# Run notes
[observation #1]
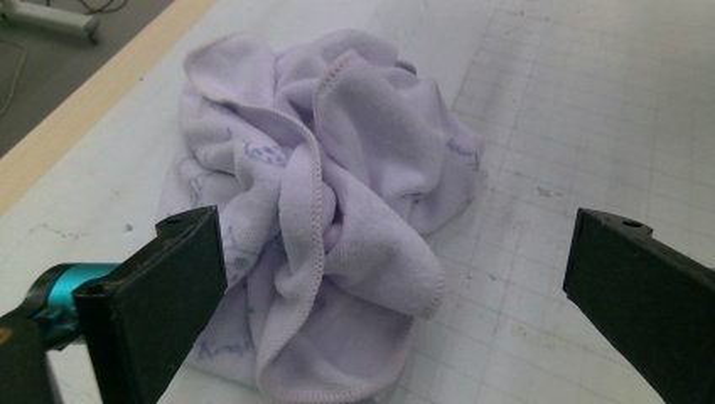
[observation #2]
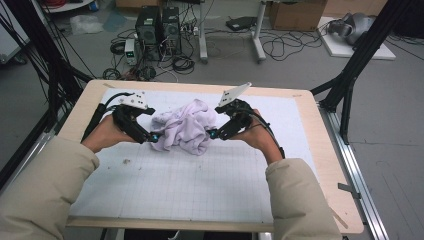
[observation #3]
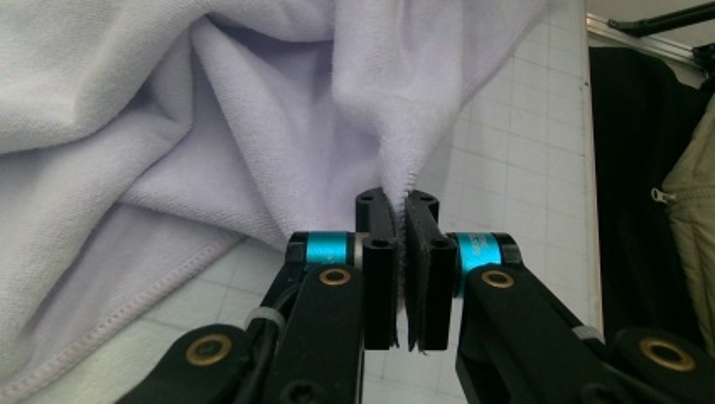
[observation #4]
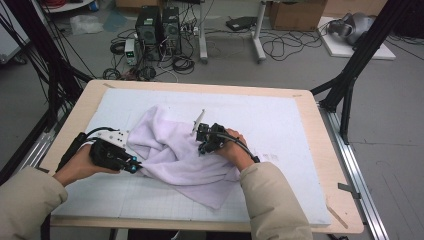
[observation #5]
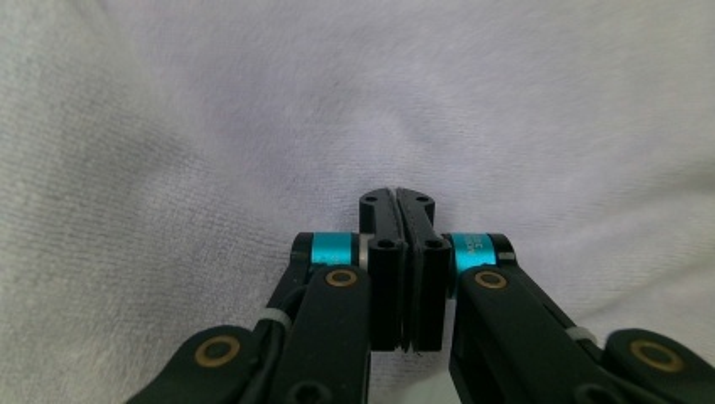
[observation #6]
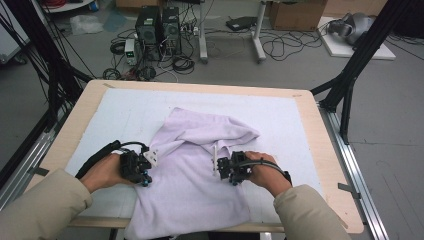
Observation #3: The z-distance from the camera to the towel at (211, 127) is 17.5 cm.
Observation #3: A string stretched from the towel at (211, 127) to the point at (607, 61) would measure 40.9 cm.
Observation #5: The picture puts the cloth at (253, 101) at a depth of 14.4 cm.
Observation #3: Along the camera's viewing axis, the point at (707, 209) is 30.6 cm out.
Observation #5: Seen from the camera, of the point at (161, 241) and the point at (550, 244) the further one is the point at (550, 244).
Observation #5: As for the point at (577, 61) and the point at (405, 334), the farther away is the point at (577, 61).
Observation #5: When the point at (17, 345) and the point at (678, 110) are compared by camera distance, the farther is the point at (678, 110).
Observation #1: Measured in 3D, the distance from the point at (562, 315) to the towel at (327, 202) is 15.1 cm.
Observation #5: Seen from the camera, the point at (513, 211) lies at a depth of 15.4 cm.
